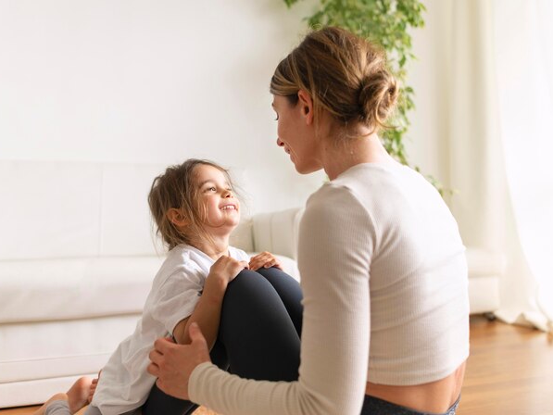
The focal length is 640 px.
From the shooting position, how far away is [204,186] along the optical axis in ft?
5.09

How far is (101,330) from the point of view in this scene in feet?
7.11

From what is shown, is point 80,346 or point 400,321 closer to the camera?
point 400,321

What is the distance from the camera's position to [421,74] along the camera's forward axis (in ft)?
13.4

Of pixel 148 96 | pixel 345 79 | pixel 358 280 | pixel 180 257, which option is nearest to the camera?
pixel 358 280

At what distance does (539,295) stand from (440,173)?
3.79 ft

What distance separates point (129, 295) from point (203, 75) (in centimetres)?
167

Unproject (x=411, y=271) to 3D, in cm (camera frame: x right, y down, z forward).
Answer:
(19, 9, 88)

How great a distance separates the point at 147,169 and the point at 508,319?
2.03 meters

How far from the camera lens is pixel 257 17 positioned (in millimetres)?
3635

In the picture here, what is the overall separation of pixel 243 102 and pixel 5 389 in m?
2.06

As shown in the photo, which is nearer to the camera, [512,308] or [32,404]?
[32,404]

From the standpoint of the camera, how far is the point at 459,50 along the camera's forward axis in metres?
3.91

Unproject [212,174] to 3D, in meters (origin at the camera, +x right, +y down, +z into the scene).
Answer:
(-0.16, -0.08, 1.58)

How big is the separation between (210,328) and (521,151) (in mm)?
2704

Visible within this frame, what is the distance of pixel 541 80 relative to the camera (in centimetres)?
332

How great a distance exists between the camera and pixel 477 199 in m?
3.78

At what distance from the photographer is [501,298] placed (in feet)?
11.7

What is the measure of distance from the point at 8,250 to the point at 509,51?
108 inches

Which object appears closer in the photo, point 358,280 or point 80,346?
point 358,280

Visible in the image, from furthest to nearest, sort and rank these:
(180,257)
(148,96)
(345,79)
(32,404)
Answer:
(148,96)
(32,404)
(180,257)
(345,79)

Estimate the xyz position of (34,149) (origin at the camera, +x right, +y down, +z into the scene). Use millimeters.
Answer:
(-1179, -282, 3130)

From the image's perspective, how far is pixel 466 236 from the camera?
3870 mm
